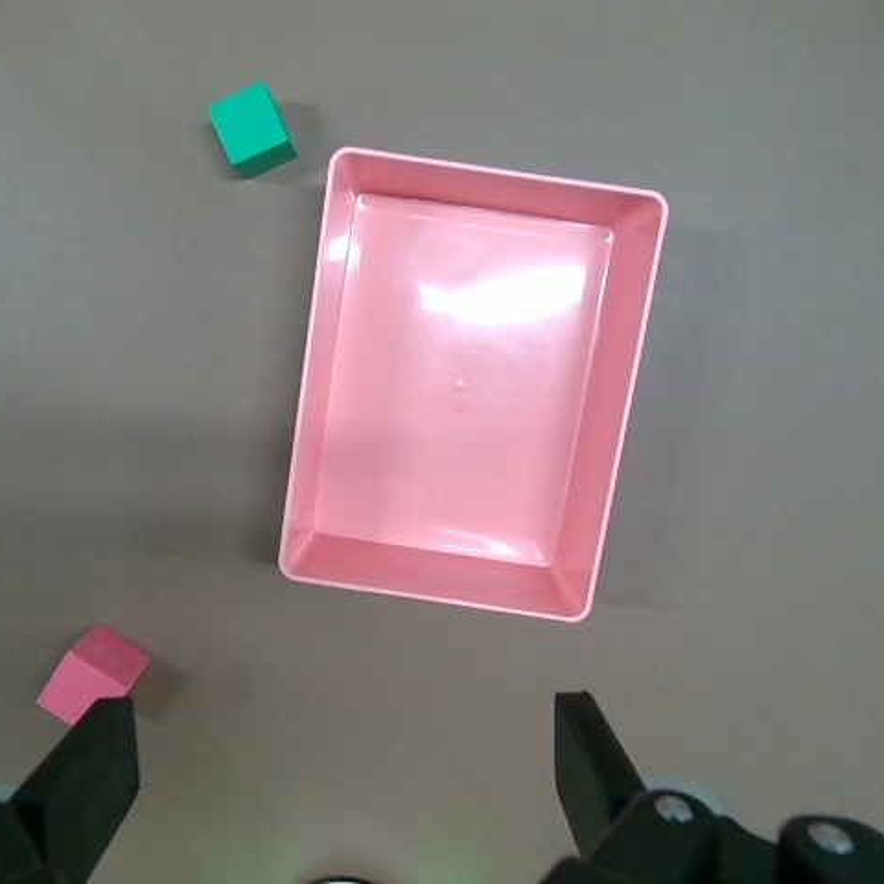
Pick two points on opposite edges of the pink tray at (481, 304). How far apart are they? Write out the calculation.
Physical size ~ 32.7 cm
Edge pixels: (438, 599), (500, 171)
Size in pixels = sqrt((500 - 438)**2 + (599 - 171)**2) = 432 px
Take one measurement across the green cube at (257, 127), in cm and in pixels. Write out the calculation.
Physical size ~ 5.0 cm
Edge pixels: (222, 144), (280, 117)
Size in pixels = sqrt((280 - 222)**2 + (144 - 117)**2) = 64 px
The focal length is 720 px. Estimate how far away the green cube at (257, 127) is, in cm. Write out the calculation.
Depth = focal length * physical size / size in pixels = 720 * 5.0 / 64 = 56.2 cm
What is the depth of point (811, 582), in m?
0.64
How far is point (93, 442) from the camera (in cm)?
64.3
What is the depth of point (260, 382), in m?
0.63
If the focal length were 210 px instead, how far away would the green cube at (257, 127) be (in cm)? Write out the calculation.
Depth = focal length * physical size / size in pixels = 210 * 5.0 / 64 = 16.4 cm
